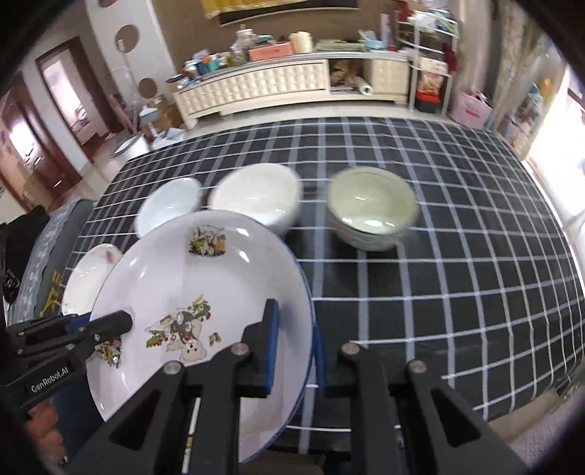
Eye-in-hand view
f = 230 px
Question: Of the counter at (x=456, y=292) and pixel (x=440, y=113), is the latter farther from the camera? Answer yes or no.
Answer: yes

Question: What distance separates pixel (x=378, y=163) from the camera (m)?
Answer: approximately 0.338m

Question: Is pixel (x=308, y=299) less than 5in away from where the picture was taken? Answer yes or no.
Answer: yes

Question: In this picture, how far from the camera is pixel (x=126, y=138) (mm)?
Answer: approximately 1361mm

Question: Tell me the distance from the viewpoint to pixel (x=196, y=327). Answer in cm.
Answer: approximately 13.6cm

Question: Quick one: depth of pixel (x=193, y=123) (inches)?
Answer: approximately 59.1in

